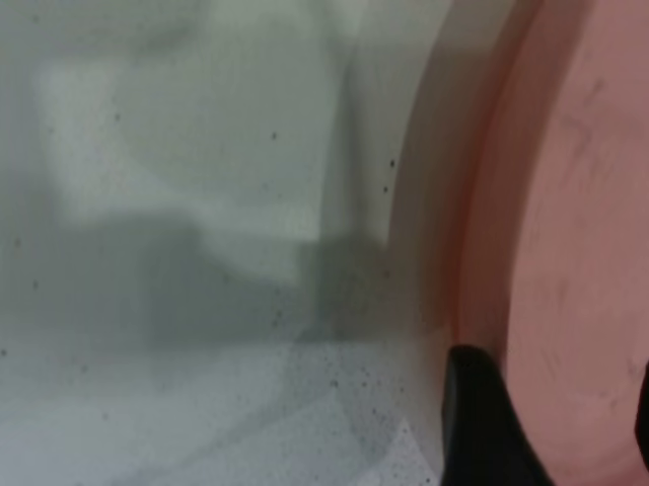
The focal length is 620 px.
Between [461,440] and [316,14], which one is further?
[316,14]

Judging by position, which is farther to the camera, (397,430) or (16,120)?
(397,430)

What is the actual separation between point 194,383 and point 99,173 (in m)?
0.04

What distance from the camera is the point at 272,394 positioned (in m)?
0.13

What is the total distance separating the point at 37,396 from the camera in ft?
0.33

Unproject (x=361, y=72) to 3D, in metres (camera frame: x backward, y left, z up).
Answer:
(-0.121, -0.006, 0.035)

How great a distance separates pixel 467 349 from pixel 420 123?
0.158ft

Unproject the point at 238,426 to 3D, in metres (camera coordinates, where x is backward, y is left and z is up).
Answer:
(-0.124, 0.018, -0.035)

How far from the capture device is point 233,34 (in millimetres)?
105

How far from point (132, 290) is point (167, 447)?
0.107ft

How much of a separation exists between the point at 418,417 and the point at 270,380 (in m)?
0.05

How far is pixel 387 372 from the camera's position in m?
0.14

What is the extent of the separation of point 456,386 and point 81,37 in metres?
0.08

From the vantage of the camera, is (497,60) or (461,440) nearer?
(461,440)

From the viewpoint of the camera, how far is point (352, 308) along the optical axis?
0.13 metres

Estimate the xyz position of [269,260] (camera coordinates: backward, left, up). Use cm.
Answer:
(-11.9, 1.2, -0.2)

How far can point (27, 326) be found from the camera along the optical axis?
0.10 m

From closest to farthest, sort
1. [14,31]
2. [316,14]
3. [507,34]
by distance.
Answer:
[14,31]
[316,14]
[507,34]

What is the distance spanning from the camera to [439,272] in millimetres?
145

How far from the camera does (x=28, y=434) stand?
10.0 cm

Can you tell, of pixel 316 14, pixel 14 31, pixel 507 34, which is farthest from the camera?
pixel 507 34

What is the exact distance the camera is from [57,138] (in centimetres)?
9.5

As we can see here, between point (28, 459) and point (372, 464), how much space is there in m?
0.08
